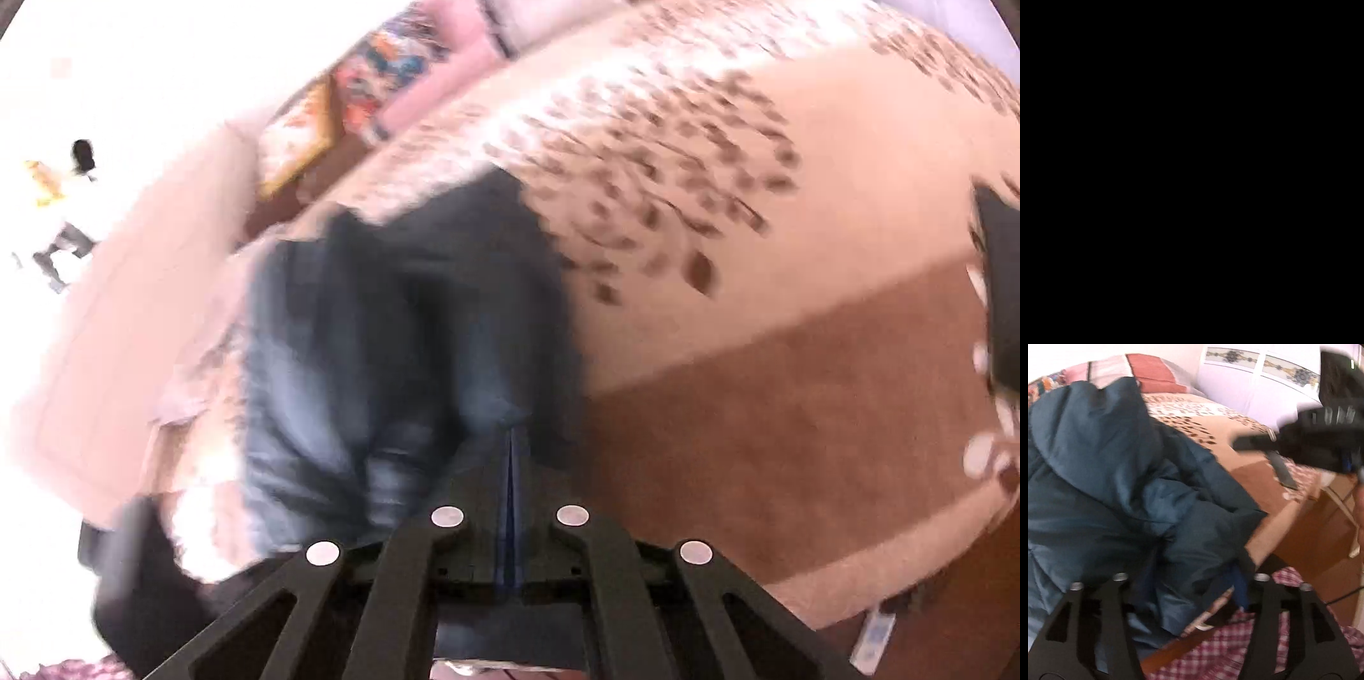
> Report the depth value at the dark teal quilted jacket located at (1090, 488). I need it in cm. Return JSON.
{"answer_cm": 9.4}
> depth from camera for the spot at pixel (1085, 537)
I need it in cm. Return JSON.
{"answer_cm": 8.5}
> please estimate depth for the spot at pixel (1278, 488)
I need it in cm. Return JSON.
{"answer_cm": 35.4}
